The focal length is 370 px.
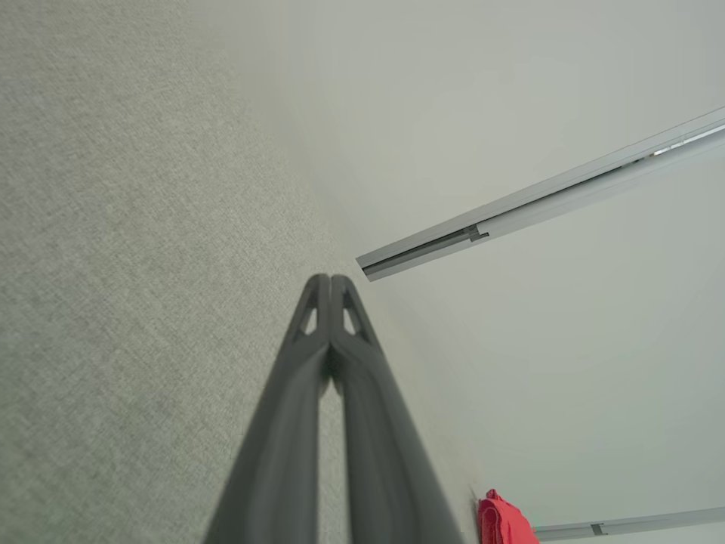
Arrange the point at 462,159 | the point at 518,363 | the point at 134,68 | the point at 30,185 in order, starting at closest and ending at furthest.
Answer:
the point at 30,185 → the point at 134,68 → the point at 462,159 → the point at 518,363

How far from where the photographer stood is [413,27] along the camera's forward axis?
560 mm

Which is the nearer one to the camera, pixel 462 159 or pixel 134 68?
pixel 134 68

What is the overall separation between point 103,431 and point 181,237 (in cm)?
10.2

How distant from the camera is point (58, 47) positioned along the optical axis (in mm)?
167

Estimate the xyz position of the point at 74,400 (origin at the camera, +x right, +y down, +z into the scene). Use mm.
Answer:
(-105, 47, 126)

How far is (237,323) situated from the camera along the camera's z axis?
212mm

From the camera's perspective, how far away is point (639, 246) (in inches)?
26.94

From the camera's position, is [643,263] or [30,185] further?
[643,263]

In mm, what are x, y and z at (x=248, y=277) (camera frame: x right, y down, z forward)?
(-74, 4, 235)

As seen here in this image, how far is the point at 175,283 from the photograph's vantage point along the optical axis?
0.598 ft

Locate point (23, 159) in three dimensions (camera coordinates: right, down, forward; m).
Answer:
(-0.138, -0.046, 0.136)

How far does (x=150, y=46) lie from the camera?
23.4 cm

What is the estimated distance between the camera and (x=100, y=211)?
0.159 m

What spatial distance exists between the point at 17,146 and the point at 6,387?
0.315 feet

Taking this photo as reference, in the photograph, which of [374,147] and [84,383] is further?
[374,147]

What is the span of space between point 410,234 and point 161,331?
0.608 metres

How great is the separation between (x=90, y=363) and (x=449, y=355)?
2.663 feet

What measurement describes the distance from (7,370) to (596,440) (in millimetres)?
1095

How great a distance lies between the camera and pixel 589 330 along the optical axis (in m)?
0.784

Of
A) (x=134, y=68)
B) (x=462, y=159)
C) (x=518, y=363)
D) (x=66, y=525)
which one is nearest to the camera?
(x=66, y=525)

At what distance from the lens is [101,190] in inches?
6.42

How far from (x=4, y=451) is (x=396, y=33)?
0.654 meters
